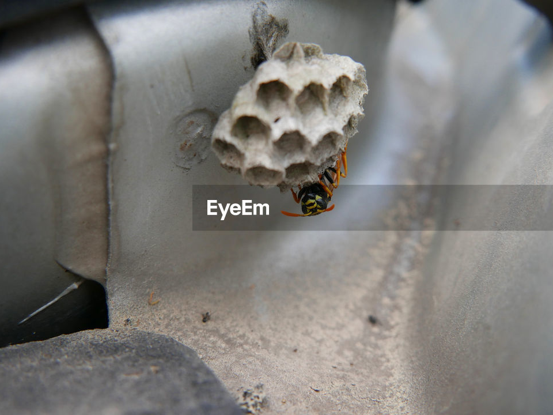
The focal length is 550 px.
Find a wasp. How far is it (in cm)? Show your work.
Pixel: (320, 191)
Opposite edges: (296, 215), (345, 146)
Size in pixels = √((345 - 296)² + (215 - 146)²) = 85 px
True size ≈ 1.0 cm
Distance = focal length × true size / size in pixels = 550 × 1.0 / 85 = 6.5 cm
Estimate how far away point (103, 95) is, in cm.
5.0
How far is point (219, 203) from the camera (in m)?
0.063
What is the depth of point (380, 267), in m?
0.076
